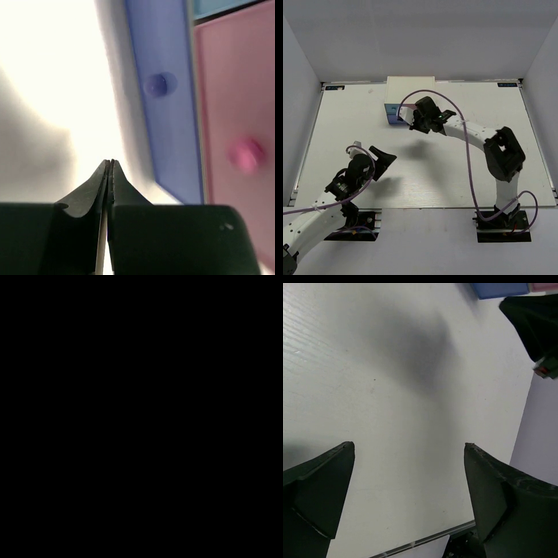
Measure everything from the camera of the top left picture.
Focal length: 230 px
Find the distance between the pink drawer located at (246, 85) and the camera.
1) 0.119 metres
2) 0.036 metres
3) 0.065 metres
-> 1)
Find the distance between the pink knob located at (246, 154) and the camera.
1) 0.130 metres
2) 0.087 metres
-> 1)
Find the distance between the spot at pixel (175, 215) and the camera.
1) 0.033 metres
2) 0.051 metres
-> 1)
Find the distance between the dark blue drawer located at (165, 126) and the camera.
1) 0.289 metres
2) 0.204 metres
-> 2)
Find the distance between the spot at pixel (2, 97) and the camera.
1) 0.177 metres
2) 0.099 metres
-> 1)
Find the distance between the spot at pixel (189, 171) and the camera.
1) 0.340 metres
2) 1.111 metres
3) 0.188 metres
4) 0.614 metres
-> 3)
